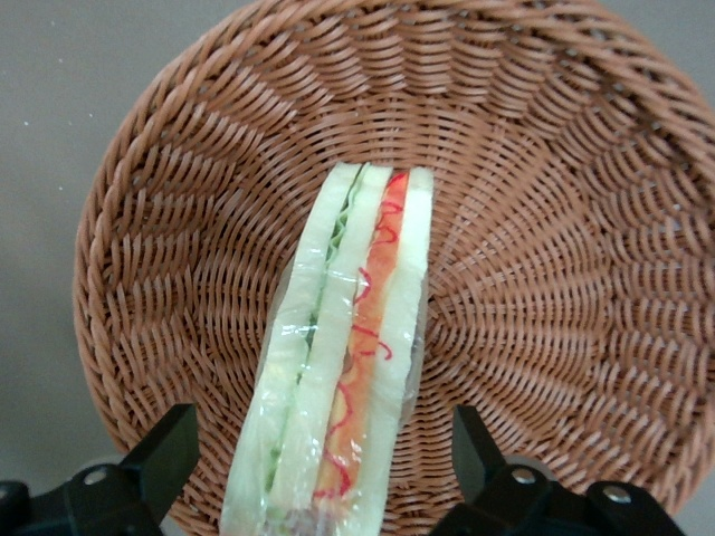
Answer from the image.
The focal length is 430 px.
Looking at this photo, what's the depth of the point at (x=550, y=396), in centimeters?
22.9 cm
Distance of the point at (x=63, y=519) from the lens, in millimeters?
94 mm
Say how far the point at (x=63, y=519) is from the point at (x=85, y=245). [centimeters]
12.5 cm
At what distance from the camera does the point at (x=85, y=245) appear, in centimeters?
18.5 cm
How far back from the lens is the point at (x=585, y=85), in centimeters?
16.7 cm
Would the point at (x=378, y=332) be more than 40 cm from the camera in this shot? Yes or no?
No
